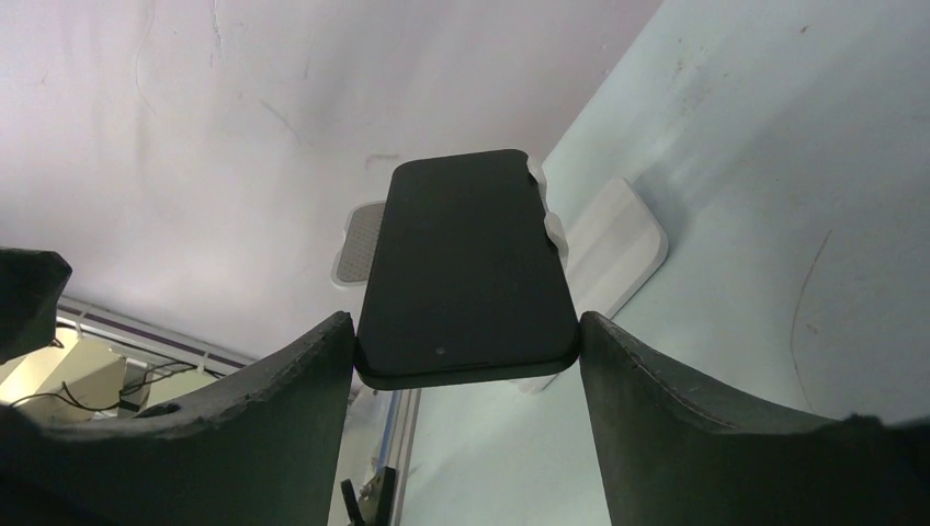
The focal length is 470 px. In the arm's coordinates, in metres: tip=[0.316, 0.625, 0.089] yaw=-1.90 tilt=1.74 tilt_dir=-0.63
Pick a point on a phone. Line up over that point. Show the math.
Phone: pixel (469, 320)
Where the gripper would land: (466, 320)
Error right in the picture ~ 0.002 m
Error up in the picture ~ -0.002 m
Picture right, in the arm's axes = (cos(yaw), sin(yaw)) = (cos(-1.90), sin(-1.90)) = (-0.323, -0.946)
Picture up, in the arm's axes = (-sin(yaw), cos(yaw)) = (0.946, -0.323)
Move = error right * picture right + error up * picture up = 0.002 * (-0.323, -0.946) + (-0.002) * (0.946, -0.323) = (-0.003, -0.001) m
Goal = tip + move = (0.316, 0.625) + (-0.003, -0.001) = (0.313, 0.624) m
Length of the move = sqrt((-0.003)**2 + (-0.001)**2) = 0.003 m
Lined up before the move (within 0.02 m)? 0.003 < 0.02, so yes
